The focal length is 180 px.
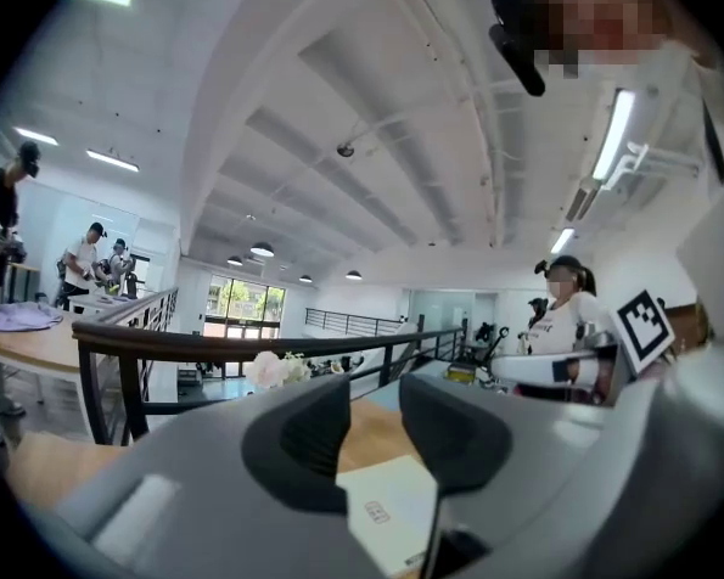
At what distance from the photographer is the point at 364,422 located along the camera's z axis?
0.585 metres

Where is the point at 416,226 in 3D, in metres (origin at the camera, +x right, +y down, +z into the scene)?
(1.490, -1.718, 4.736)

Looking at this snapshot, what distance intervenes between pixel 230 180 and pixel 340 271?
4.713 m

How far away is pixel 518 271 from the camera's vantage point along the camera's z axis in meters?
4.173

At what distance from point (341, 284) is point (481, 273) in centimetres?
479.2

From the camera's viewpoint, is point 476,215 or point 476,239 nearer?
point 476,215

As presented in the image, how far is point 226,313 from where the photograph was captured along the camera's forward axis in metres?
5.710

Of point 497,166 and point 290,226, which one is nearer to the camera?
point 497,166

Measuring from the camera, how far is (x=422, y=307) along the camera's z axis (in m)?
6.296

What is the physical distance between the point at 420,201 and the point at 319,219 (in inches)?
98.83

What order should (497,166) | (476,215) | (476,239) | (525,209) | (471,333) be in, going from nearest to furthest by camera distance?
1. (497,166)
2. (525,209)
3. (476,215)
4. (476,239)
5. (471,333)

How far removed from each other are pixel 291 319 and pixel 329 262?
2736mm

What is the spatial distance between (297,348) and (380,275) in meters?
5.643

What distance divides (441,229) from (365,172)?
2357 mm

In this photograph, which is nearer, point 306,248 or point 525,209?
point 525,209

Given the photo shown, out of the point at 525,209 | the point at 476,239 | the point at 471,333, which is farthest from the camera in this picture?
the point at 471,333

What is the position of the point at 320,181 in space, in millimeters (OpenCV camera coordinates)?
(-850, -2161, 3343)

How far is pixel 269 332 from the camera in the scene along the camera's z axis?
681.2cm

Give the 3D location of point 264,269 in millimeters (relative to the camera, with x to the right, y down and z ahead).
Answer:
(-3086, -622, 5467)

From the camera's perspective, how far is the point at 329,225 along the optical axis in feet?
15.425

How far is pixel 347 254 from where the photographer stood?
6.787 metres

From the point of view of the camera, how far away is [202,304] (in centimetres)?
503.0

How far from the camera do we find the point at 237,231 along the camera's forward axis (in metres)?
4.978
